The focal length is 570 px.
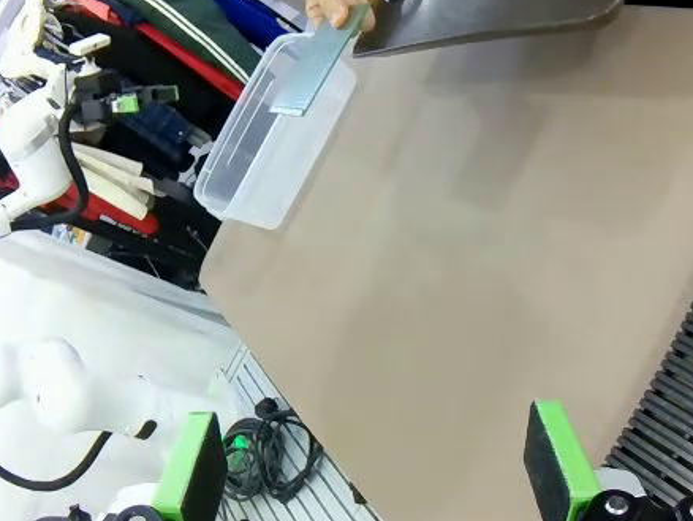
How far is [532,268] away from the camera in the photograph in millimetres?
517

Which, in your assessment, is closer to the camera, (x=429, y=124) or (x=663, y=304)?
(x=663, y=304)

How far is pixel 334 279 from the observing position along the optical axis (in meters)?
0.750

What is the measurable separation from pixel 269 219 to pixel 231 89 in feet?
3.245

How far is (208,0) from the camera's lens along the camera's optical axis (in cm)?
171.1

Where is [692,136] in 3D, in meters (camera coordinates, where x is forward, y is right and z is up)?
(0.425, 0.298, 0.107)

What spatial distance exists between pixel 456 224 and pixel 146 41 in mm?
1462

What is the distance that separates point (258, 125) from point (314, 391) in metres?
0.546

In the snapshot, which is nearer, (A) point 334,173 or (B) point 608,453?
(B) point 608,453

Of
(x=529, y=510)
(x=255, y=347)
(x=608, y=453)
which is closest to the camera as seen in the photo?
(x=608, y=453)

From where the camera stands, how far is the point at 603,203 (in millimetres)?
478

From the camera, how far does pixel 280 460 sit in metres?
0.918

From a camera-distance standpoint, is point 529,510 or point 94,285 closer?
point 529,510

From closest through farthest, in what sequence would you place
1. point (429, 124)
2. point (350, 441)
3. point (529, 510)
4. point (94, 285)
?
point (529, 510)
point (350, 441)
point (429, 124)
point (94, 285)

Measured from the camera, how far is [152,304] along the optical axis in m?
1.944

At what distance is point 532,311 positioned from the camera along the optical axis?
0.498 meters

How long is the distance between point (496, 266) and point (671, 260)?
182 millimetres

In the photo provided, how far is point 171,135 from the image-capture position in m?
1.809

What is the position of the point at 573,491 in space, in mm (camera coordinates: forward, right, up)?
(98, 43, -45)

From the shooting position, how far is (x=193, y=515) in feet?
0.355

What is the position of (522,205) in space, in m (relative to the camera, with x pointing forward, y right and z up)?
(0.552, 0.176, 0.055)

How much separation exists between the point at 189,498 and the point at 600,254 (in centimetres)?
44.0

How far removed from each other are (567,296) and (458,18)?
31.2cm
